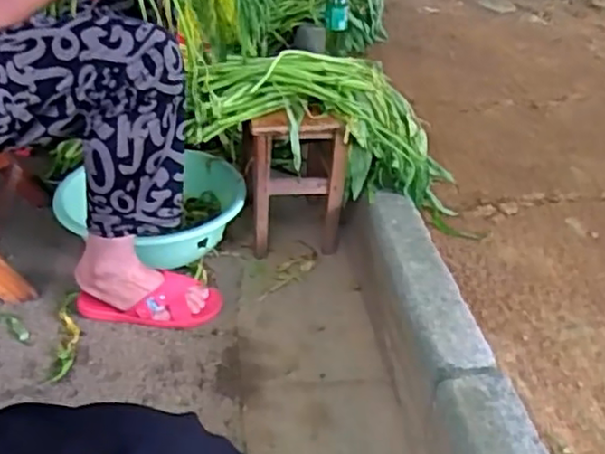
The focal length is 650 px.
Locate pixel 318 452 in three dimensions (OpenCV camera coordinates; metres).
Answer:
(0.022, 0.310, 0.891)

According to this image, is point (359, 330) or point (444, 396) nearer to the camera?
point (444, 396)

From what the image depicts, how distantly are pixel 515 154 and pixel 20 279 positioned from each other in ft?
3.499

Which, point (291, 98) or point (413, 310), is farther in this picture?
point (291, 98)

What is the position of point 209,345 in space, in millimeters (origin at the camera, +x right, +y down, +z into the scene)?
(-151, 193, 1055)

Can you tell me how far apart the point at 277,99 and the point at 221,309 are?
38.0 centimetres

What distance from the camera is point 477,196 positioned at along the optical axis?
1.355 metres

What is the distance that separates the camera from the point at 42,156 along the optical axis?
1536 millimetres

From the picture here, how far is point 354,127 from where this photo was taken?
1.129 metres

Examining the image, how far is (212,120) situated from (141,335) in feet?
1.228

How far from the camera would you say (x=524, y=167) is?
57.21 inches

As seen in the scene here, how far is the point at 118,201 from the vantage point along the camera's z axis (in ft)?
3.094

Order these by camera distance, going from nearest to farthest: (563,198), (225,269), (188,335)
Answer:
1. (188,335)
2. (225,269)
3. (563,198)

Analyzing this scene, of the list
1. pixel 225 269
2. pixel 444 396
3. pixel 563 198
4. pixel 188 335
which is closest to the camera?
pixel 444 396

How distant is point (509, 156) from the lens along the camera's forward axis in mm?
1472

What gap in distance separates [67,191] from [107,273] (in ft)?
0.775

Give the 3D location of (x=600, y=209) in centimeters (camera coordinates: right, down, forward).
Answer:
(60.3, -3.6, 131.3)

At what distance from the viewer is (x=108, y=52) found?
2.805 ft

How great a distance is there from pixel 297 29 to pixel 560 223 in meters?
1.098

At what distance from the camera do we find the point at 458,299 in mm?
959

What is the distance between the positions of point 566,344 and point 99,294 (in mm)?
744

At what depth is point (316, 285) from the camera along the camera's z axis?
1200 mm

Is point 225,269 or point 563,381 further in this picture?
point 225,269
